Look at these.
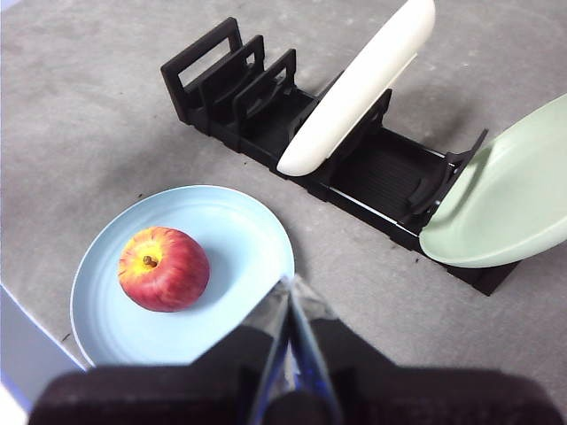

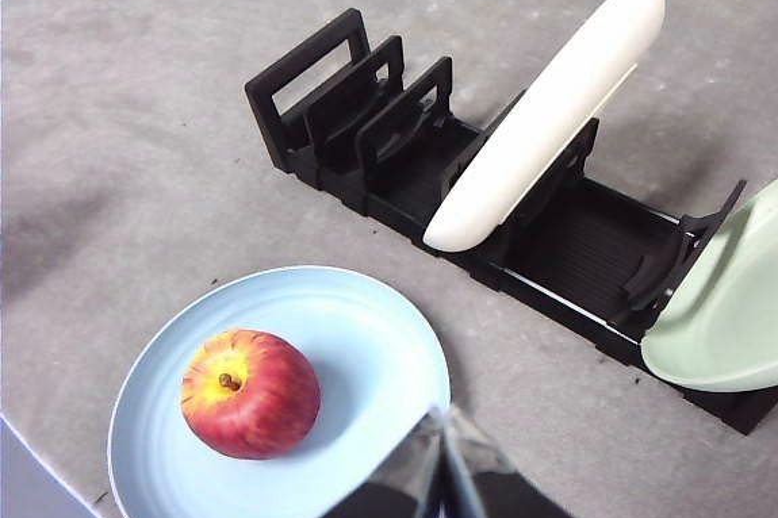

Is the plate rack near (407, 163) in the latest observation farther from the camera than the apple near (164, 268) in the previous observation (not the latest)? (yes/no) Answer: Yes.
